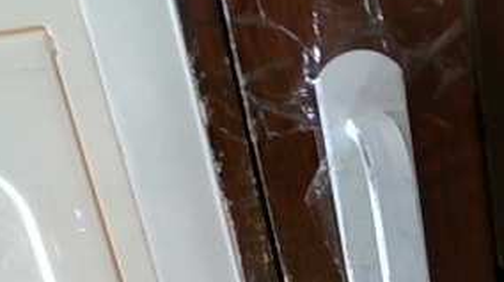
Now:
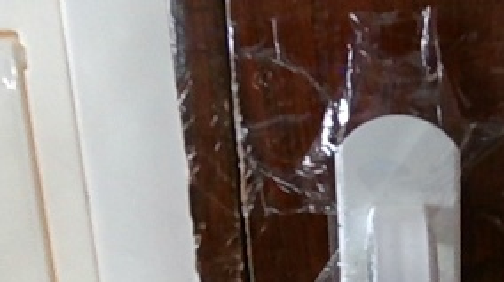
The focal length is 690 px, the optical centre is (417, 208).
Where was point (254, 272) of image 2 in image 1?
[265, 182]
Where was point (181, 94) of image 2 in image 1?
[192, 57]
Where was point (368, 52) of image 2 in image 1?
[327, 7]
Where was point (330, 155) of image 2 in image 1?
[311, 86]
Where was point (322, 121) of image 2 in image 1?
[301, 62]
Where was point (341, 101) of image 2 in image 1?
[313, 46]
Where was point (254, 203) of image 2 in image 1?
[259, 130]
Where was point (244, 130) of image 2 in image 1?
[244, 77]
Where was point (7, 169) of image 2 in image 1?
[51, 136]
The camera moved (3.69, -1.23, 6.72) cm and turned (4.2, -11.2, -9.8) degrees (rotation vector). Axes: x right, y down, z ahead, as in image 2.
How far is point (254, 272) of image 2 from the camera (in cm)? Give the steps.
Match in image 1: (265, 182)
Lens distortion: small
With the camera's turn undone = (265, 182) rotated by (-4.2, 11.2, 9.8) degrees = (404, 219)
Parallax in x = 404 - 254 = 150 px
Pixels from centre = 404 - 417 = -13 px
Depth = (focal length * move right - pixels from centre * move ahead) / parallax = (690 * 3.69 - (-13) * 6.72) / 150 = (2546.1 - (-87.36)) / 150 = 2633.46 / 150 = 17.6 cm
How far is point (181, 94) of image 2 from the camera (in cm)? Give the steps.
Match in image 1: (192, 57)
Lens distortion: small
With the camera's turn undone = (192, 57) rotated by (-4.2, 11.2, 9.8) degrees = (358, 91)
Parallax in x = 358 - 181 = 177 px
Pixels from centre = 358 - 417 = -59 px
Depth = (focal length * move right - pixels from centre * move ahead) / parallax = (690 * 3.69 - (-59) * 6.72) / 177 = (2546.1 - (-396.48)) / 177 = 2942.58 / 177 = 16.6 cm
